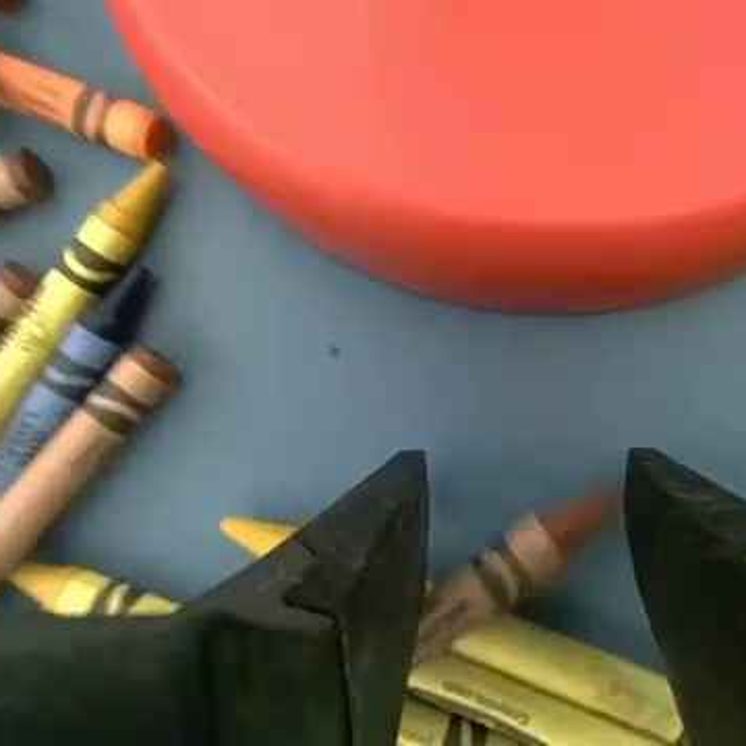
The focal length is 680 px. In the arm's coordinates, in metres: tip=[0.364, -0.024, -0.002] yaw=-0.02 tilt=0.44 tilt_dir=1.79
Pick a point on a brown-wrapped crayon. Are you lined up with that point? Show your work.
Brown-wrapped crayon: at (519, 560)
Where the gripper would land: (536, 486)
Error right in the image ≈ -0.003 m
Error up in the image ≈ -0.011 m
Image right, in the arm's axes = (cos(yaw), sin(yaw)) = (cos(-0.02), sin(-0.02)) = (1.000, -0.020)
Image up, in the arm's axes = (-sin(yaw), cos(yaw)) = (0.020, 1.000)
Move = error right · image right + error up · image up = -0.003 · (1.000, -0.020) + (-0.011) · (0.020, 1.000) = (-0.003, -0.011) m
Target = tip + move = (0.364, -0.024) + (-0.003, -0.011) = (0.361, -0.035) m
Length of the move = √((-0.003)² + (-0.011)²) = 0.011 m
Lined up (within 0.02 m)? 0.011 < 0.02, so yes
